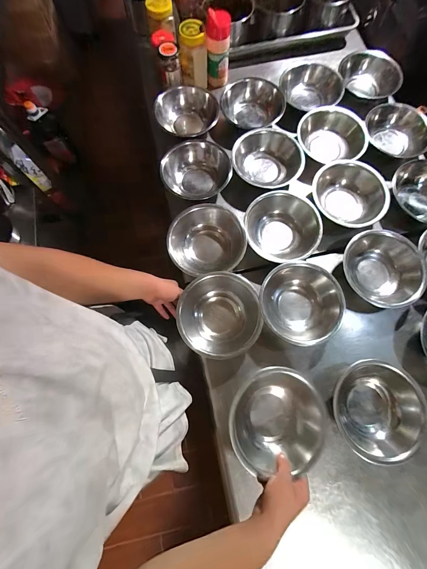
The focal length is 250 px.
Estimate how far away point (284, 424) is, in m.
0.474
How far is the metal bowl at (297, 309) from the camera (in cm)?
61.7
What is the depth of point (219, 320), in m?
0.564
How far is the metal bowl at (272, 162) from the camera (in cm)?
73.2
